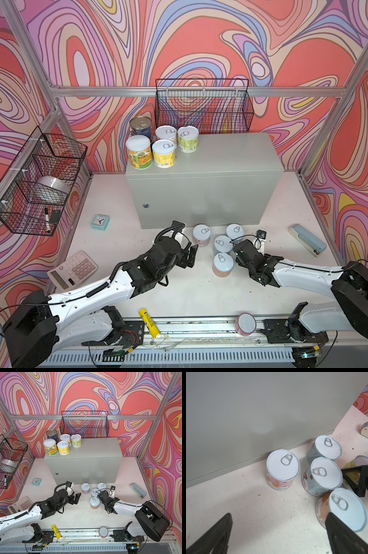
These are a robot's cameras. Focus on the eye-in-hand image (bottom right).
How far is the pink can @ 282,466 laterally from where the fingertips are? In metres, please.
0.01m right
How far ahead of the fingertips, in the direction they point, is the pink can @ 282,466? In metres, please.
0.13m
